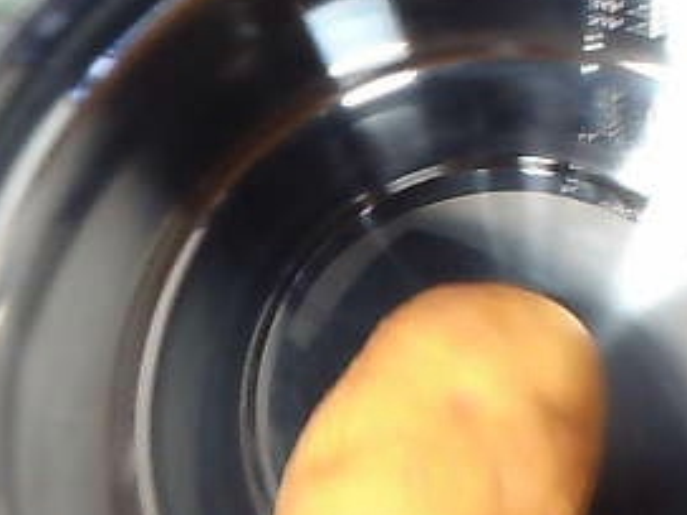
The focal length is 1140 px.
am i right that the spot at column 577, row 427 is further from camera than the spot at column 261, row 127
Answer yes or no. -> no
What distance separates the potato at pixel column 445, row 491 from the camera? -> about 226 mm
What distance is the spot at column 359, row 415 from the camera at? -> about 242 mm
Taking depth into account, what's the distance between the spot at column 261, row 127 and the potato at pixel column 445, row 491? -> about 112 mm
